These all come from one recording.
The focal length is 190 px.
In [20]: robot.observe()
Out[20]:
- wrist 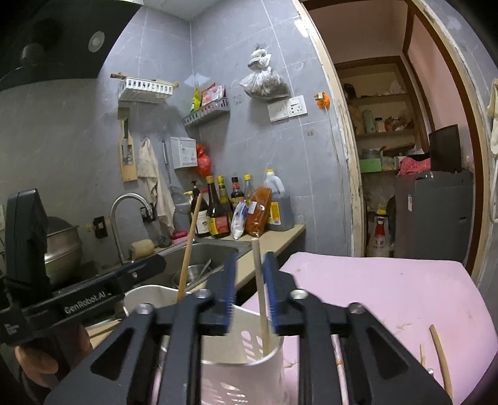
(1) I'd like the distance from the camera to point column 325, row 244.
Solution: ~0.768 meters
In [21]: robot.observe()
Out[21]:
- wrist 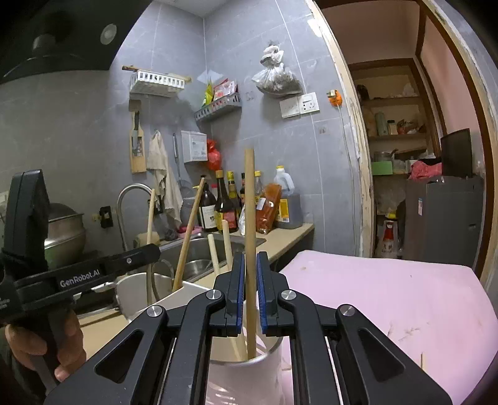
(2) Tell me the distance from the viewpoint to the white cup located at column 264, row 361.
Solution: ~0.077 meters
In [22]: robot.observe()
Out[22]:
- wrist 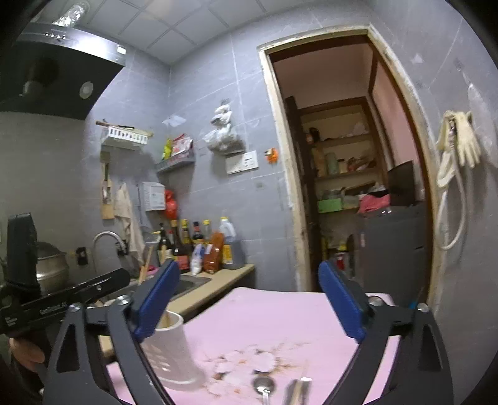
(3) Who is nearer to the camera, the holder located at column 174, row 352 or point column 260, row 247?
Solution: The holder located at column 174, row 352
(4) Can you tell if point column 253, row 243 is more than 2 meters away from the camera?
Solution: No
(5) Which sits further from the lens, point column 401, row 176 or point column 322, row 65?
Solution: Point column 322, row 65
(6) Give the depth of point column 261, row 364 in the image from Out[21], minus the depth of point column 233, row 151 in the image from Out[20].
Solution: -0.859 meters
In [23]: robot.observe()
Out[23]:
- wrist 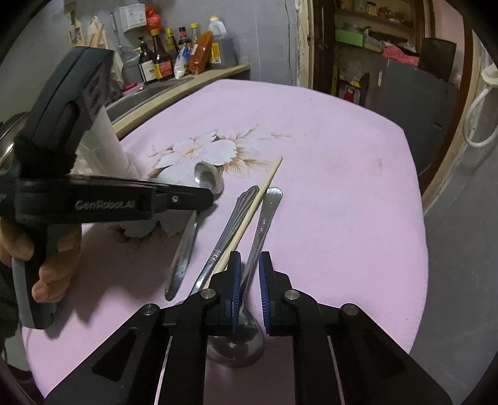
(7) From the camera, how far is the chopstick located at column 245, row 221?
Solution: ~0.155 meters
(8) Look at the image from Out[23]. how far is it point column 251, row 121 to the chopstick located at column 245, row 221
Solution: ~0.178 meters
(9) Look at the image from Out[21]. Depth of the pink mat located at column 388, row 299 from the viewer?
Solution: ~0.225 meters
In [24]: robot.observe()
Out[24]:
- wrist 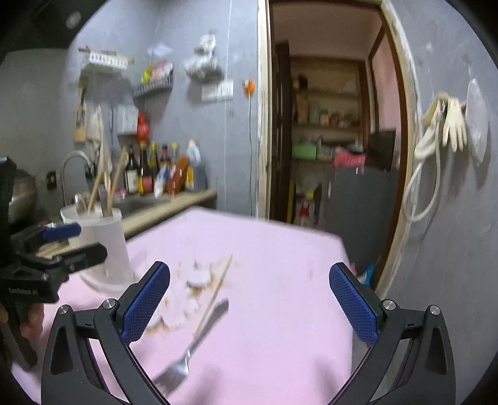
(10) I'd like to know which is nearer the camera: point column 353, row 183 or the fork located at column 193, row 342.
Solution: The fork located at column 193, row 342
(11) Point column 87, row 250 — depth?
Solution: ~0.112 meters
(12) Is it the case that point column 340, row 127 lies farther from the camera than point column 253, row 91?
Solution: Yes
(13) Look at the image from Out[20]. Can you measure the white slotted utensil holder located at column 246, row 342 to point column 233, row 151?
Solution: ~0.886 meters
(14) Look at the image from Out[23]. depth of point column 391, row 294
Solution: ~0.100 meters
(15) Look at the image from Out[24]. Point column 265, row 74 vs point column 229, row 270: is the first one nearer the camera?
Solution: No
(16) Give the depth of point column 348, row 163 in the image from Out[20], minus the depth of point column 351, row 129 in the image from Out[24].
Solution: -1.053 meters
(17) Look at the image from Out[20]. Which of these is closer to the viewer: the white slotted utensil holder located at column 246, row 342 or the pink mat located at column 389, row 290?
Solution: The white slotted utensil holder
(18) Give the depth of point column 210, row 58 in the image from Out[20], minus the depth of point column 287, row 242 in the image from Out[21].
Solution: 0.277 meters
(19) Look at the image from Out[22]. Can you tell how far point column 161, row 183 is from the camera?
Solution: ~1.121 meters
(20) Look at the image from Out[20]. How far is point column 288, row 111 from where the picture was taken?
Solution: ~0.728 meters
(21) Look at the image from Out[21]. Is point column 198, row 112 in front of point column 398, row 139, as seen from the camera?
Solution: Yes
